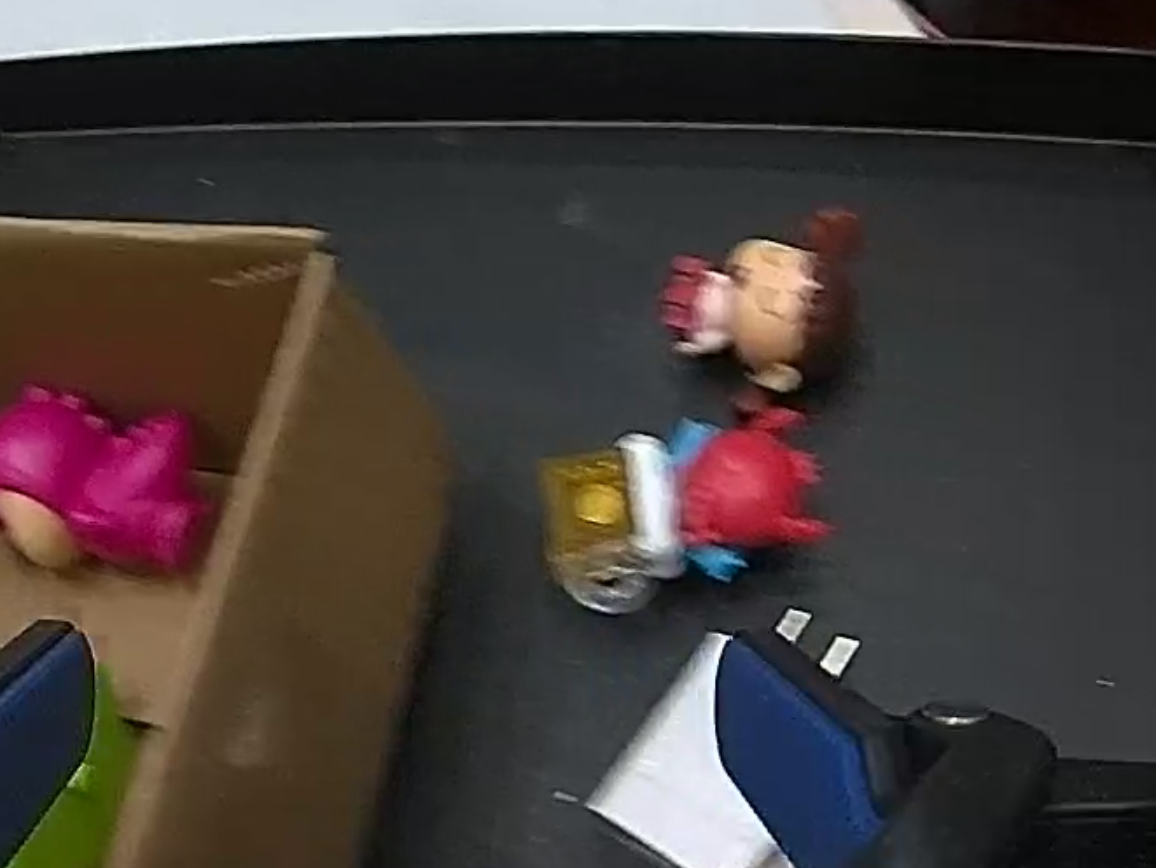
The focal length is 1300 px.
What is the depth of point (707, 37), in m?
0.33
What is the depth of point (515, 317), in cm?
34.0
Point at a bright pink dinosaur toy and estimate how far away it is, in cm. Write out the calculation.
Pixel: (56, 476)
Endpoints: (64, 569), (94, 409)
Apparent size = √((94 - 64)² + (569 - 409)²) = 163 px
Physical size ≈ 4.0 cm
Depth = focal length × physical size / apparent size = 1300 × 4.0 / 163 = 31.9 cm
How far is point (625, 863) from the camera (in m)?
0.26
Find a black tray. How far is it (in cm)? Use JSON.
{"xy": [1065, 436], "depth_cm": 27.8}
